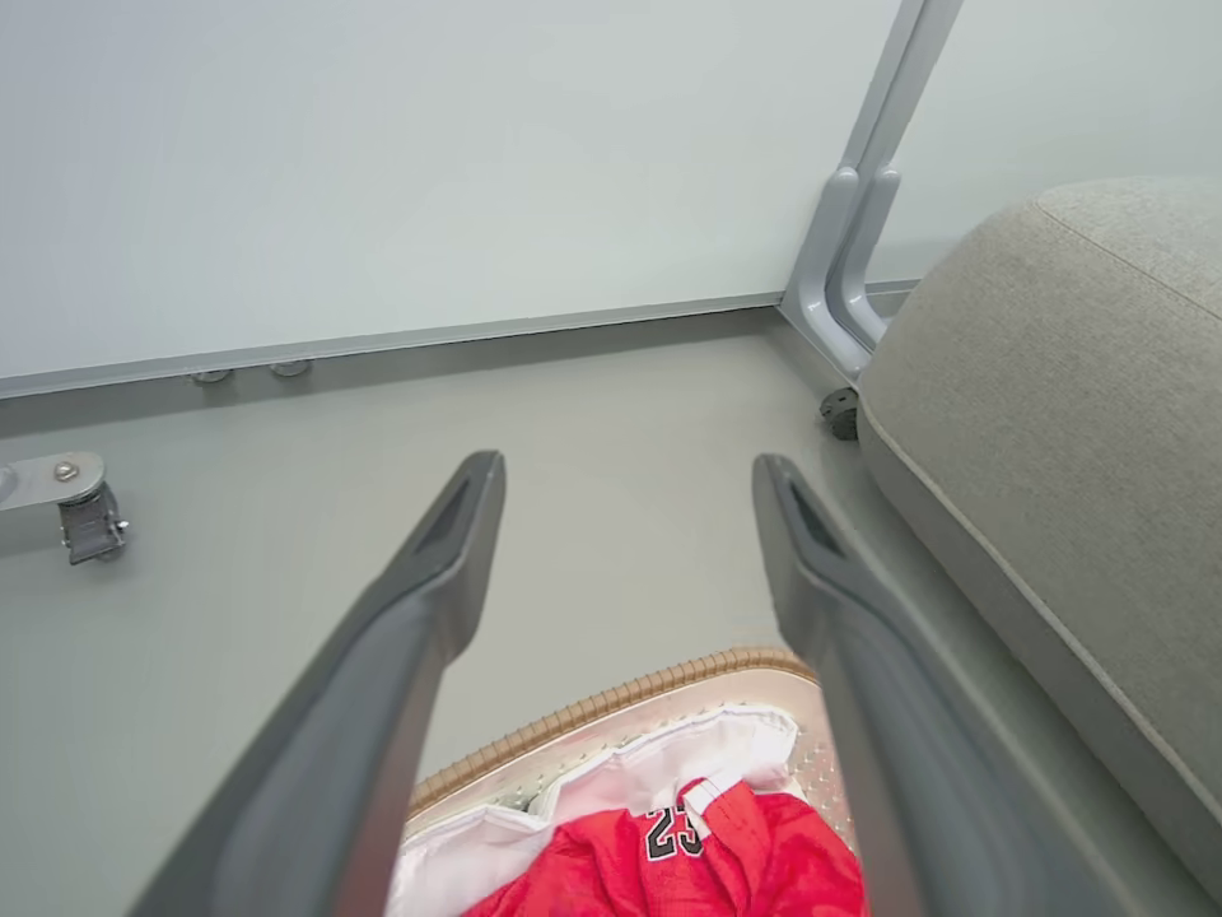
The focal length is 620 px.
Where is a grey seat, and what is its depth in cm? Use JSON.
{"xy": [1144, 383], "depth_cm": 37.2}
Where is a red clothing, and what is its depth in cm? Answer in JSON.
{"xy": [754, 861], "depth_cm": 33.4}
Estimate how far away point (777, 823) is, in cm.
35.1
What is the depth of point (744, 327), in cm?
84.7
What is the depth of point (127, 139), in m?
0.41
